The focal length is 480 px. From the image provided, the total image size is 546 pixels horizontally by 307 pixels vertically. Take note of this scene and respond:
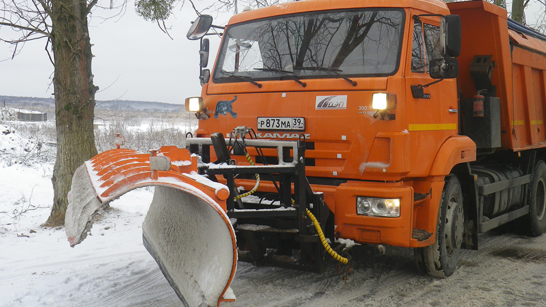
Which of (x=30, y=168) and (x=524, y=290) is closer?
(x=524, y=290)

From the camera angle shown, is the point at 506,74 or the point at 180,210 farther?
the point at 506,74

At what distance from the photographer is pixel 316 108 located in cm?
420

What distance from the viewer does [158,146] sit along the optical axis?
54.0 feet

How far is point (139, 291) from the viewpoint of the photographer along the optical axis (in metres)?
4.20

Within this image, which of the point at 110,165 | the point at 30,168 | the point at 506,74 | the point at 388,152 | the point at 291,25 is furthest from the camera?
the point at 30,168

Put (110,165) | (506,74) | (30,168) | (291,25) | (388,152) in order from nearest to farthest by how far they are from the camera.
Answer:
(110,165) < (388,152) < (291,25) < (506,74) < (30,168)

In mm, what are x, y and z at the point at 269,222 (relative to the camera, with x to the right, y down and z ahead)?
(-30, 579, 4004)

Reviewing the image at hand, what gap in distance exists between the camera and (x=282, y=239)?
13.9 ft

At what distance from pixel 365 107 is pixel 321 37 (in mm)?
876

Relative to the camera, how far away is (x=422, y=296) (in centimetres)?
420

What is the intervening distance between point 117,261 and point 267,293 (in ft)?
5.91

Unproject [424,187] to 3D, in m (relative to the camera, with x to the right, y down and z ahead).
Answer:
(1.34, 0.30, 4.24)

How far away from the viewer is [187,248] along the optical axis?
3.82 m

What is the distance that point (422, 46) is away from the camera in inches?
171

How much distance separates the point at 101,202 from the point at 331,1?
9.49ft

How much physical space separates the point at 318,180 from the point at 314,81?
878mm

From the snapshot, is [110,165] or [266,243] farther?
[266,243]

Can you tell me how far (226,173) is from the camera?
3.61 meters

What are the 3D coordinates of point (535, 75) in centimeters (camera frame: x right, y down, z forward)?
(351, -104, 639)

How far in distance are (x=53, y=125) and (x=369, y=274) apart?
72.1 feet

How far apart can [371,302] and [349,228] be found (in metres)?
0.66

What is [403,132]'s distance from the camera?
3.91 m
